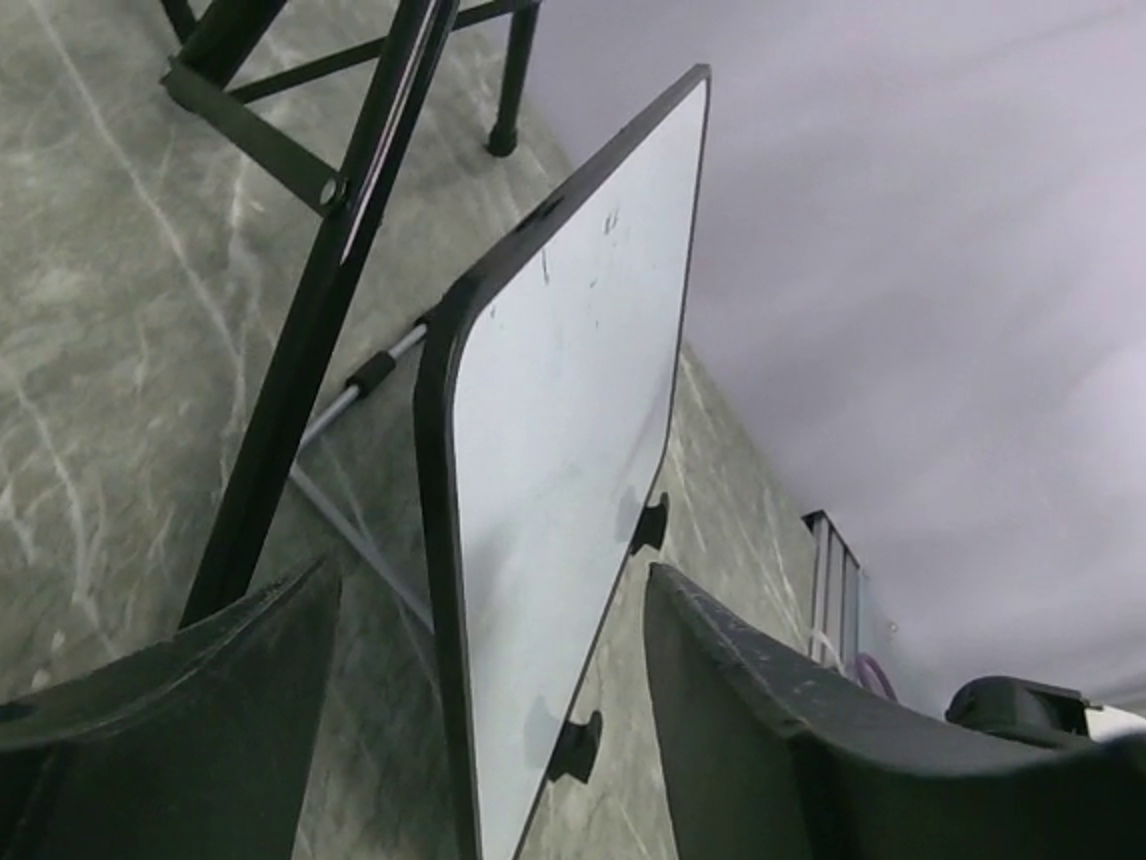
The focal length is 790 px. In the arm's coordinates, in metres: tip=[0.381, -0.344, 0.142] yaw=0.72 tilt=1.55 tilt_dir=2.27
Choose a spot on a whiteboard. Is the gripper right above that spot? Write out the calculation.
Whiteboard: pixel (545, 395)
Where the gripper would land: (459, 593)
Error right in the picture ≈ 0.012 m
Error up in the picture ≈ 0.055 m
Picture right, in the arm's axes = (cos(yaw), sin(yaw)) = (cos(0.72), sin(0.72)) = (0.752, 0.659)
Picture up, in the arm's axes = (-sin(yaw), cos(yaw)) = (-0.659, 0.752)
Move = error right · picture right + error up · picture up = 0.012 · (0.752, 0.659) + 0.055 · (-0.659, 0.752) = (-0.027, 0.049) m
New position = tip + move = (0.381, -0.344) + (-0.027, 0.049) = (0.354, -0.295) m
Length of the move = √((-0.027)² + 0.049²) = 0.056 m
Lined up (within 0.02 m)? 0.056 ≥ 0.02, so no
